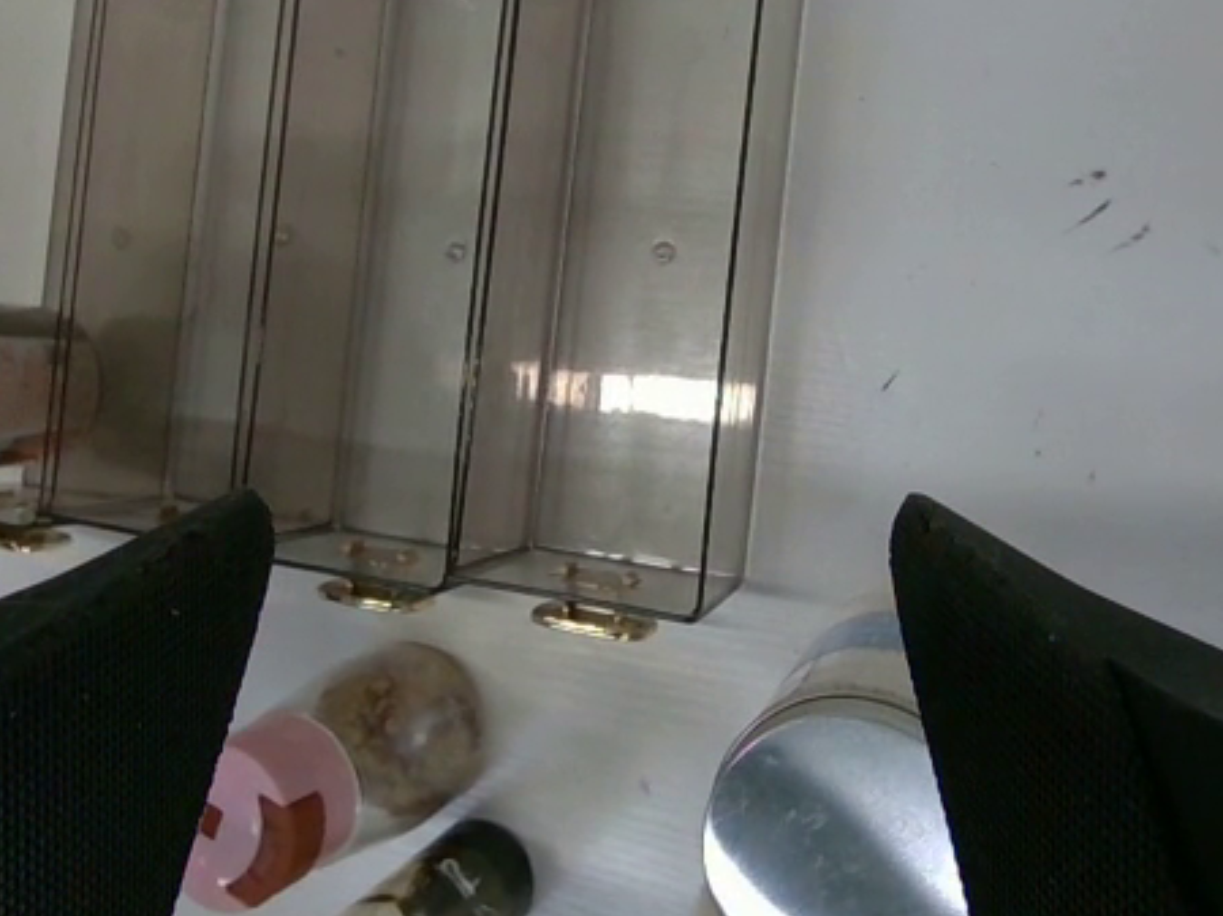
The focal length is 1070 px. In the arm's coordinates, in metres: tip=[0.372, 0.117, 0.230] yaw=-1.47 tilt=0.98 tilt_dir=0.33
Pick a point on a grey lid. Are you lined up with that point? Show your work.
Grey lid: pixel (827, 843)
Spot straight below the gripper: (819, 477)
Error right in the picture ≈ 0.025 m
Error up in the picture ≈ -0.065 m
Picture right, in the arm's axes = (cos(yaw), sin(yaw)) = (cos(-1.47), sin(-1.47)) = (0.101, -0.995)
Picture up, in the arm's axes = (-sin(yaw), cos(yaw)) = (0.995, 0.101)
Move = error right × picture right + error up × picture up = 0.025 × (0.101, -0.995) + (-0.065) × (0.995, 0.101) = (-0.062, -0.031) m
Target = tip + move = (0.372, 0.117) + (-0.062, -0.031) = (0.310, 0.086) m
Distance to move = √((-0.062)² + (-0.031)²) = 0.069 m
Lined up (within 0.02 m)? 0.069 ≥ 0.02, so no
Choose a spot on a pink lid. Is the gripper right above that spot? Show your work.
Pink lid: pixel (284, 792)
Spot straight below the gripper: (819, 477)
Error right in the picture ≈ -0.129 m
Error up in the picture ≈ -0.084 m
Picture right, in the arm's axes = (cos(yaw), sin(yaw)) = (cos(-1.47), sin(-1.47)) = (0.101, -0.995)
Picture up, in the arm's axes = (-sin(yaw), cos(yaw)) = (0.995, 0.101)
Move = error right × picture right + error up × picture up = -0.129 × (0.101, -0.995) + (-0.084) × (0.995, 0.101) = (-0.097, 0.120) m
Target = tip + move = (0.372, 0.117) + (-0.097, 0.120) = (0.275, 0.237) m
Distance to move = √((-0.097)² + 0.120²) = 0.154 m
Lined up (within 0.02 m)? 0.154 ≥ 0.02, so no
